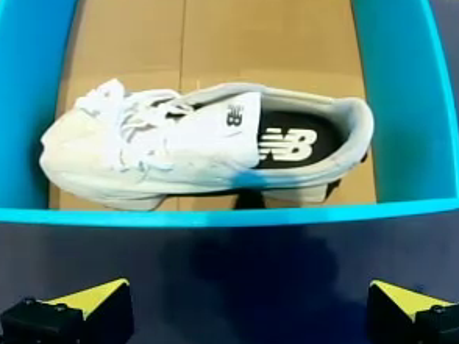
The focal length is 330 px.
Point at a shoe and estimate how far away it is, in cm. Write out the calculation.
Location: (124, 150)
Edges: (204, 193), (207, 90)
Span in the image = √((207 - 204)² + (193 - 90)²) = 103 px
Physical span ≈ 7.6 cm
Depth = focal length × physical span / span in the image = 330 × 7.6 / 103 = 24.3 cm
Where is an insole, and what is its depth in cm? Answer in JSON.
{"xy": [294, 141], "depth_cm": 28.5}
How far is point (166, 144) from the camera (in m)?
0.227
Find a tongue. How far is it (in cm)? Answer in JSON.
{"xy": [217, 130], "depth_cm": 21.7}
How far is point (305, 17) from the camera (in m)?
0.365
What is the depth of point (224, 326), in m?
0.308
